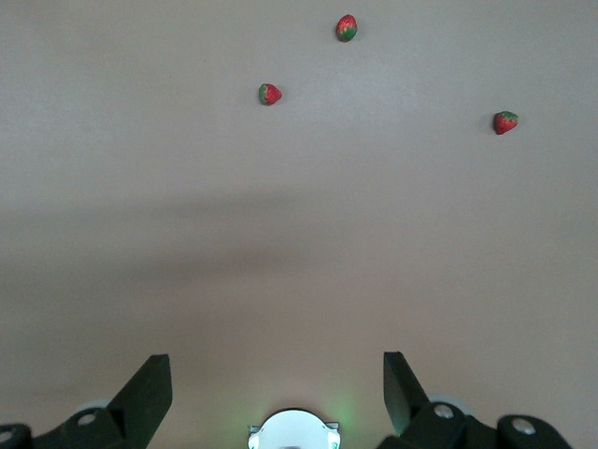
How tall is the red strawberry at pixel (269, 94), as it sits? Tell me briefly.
It's 2.3 centimetres tall.

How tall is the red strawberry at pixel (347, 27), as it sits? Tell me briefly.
Its top is 2.5 centimetres up.

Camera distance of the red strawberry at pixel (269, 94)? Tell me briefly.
Its depth is about 57.2 centimetres.

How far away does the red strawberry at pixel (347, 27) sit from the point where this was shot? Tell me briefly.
The depth is 54.7 centimetres.

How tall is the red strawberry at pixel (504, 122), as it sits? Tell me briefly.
Its top is 1.7 centimetres up.

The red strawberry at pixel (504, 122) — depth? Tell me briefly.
The red strawberry at pixel (504, 122) sits about 58.6 centimetres away.

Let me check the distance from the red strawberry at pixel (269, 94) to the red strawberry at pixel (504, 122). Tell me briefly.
That's roughly 38.4 centimetres.

